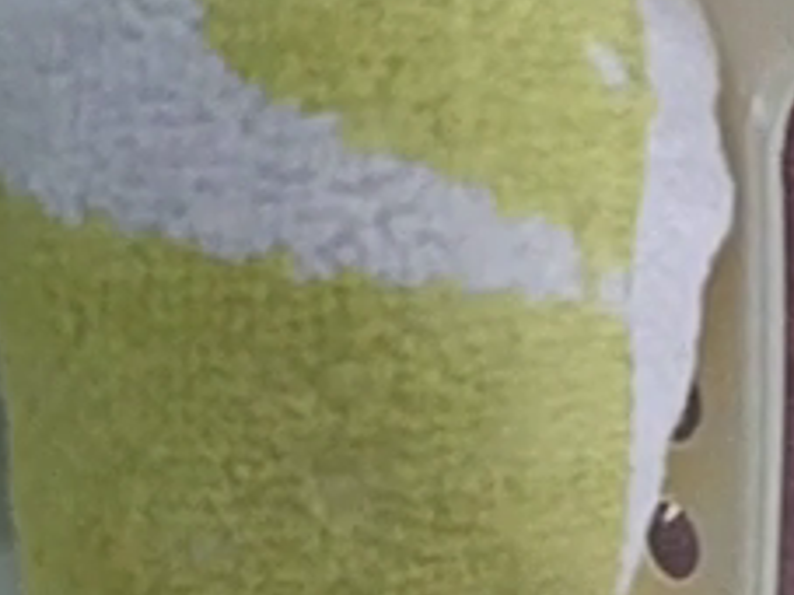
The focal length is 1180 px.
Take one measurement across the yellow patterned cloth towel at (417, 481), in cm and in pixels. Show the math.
Physical size ≈ 4.8 cm
Endpoints: (12, 481), (659, 481)
Size in the image = 659 - 12 = 647 px
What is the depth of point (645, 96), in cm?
8.3
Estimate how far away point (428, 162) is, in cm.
7.4
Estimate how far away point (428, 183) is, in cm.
7.4
